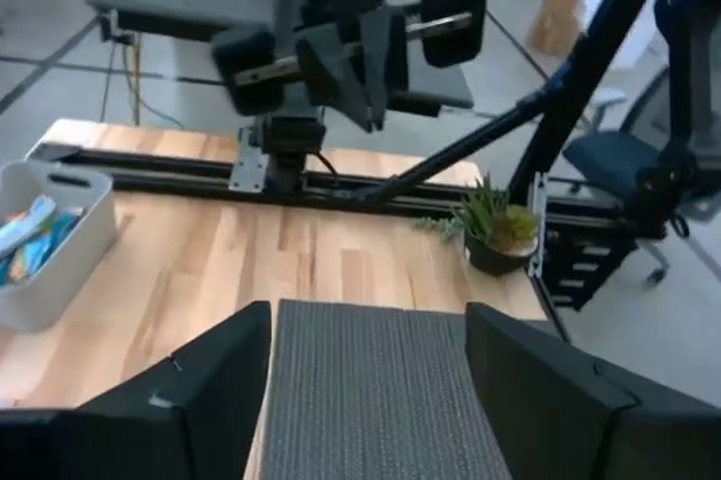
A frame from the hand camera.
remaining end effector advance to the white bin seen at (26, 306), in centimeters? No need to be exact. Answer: 28 centimeters.
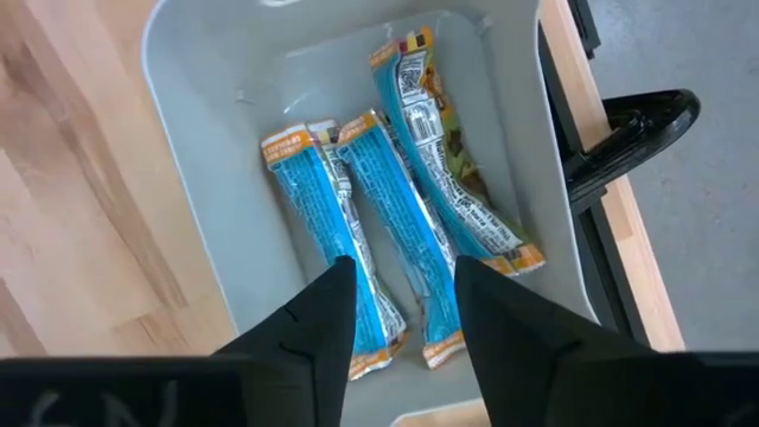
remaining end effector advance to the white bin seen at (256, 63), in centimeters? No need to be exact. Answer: 11 centimeters.
